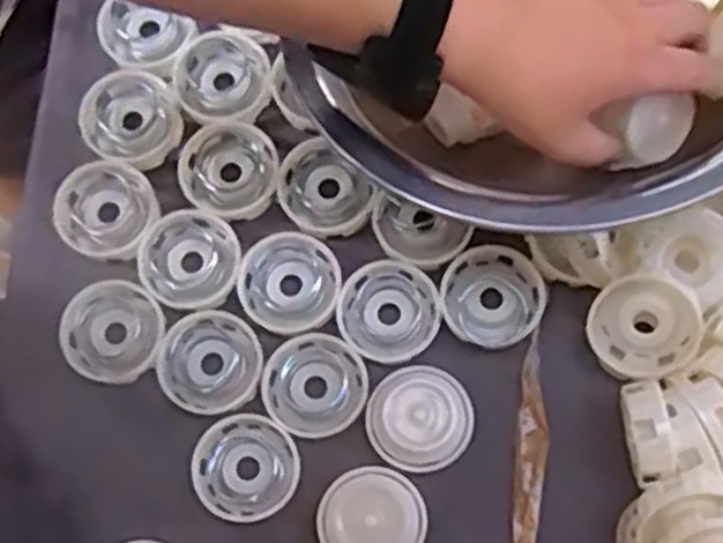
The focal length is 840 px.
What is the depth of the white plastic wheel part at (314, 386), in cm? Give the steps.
Edge pixels: (260, 386), (368, 386)
True span ≈ 6.5 cm
Span in the image = 368 - 260 = 108 px
Depth = focal length * true span / span in the image = 840 * 6.5 / 108 = 50.6 cm
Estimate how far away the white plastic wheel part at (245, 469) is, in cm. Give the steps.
Edge pixels: (190, 469), (300, 469)
True span ≈ 6.5 cm
Span in the image = 300 - 190 = 110 px
Depth = focal length * true span / span in the image = 840 * 6.5 / 110 = 49.6 cm
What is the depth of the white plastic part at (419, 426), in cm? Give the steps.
Edge pixels: (364, 419), (474, 419)
True span ≈ 6.5 cm
Span in the image = 474 - 364 = 110 px
Depth = focal length * true span / span in the image = 840 * 6.5 / 110 = 49.6 cm
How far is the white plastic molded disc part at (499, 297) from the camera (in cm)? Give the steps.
Edge pixels: (439, 294), (547, 294)
True span ≈ 6.6 cm
Span in the image = 547 - 439 = 108 px
Depth = focal length * true span / span in the image = 840 * 6.6 / 108 = 51.3 cm
